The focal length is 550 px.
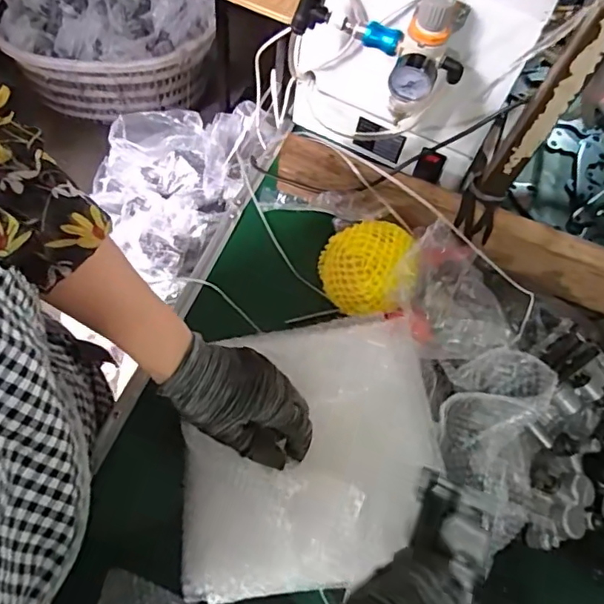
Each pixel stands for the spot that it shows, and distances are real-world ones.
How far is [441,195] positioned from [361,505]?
325 millimetres

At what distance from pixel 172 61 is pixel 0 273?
4.171 feet

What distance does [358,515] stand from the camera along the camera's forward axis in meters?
0.462

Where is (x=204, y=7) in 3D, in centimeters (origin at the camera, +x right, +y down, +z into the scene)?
(-27.7, -83.4, 144.3)

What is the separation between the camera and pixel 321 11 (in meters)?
0.489

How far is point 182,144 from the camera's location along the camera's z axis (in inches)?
34.54

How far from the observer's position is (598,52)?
1.341 ft

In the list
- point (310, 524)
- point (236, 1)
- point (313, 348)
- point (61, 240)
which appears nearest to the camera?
point (61, 240)

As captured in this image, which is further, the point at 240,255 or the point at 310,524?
the point at 240,255

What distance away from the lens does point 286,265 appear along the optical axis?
64.1 cm

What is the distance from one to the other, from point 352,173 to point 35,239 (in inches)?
13.97

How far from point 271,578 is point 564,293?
436 mm

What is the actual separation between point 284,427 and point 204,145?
0.600 metres

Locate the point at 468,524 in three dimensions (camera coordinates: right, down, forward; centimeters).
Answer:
(12.4, 16.4, 44.6)

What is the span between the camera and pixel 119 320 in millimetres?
408

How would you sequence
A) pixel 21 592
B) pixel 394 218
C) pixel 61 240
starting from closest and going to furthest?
pixel 21 592 < pixel 61 240 < pixel 394 218

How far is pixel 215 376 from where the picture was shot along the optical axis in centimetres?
43.7

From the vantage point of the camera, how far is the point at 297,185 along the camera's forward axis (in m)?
0.640

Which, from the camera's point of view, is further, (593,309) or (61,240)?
(593,309)

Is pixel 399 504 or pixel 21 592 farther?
pixel 399 504

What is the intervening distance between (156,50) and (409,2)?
117.9 centimetres

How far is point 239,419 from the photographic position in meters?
0.434

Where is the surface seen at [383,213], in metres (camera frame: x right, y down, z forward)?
(0.088, -0.099, 0.590)
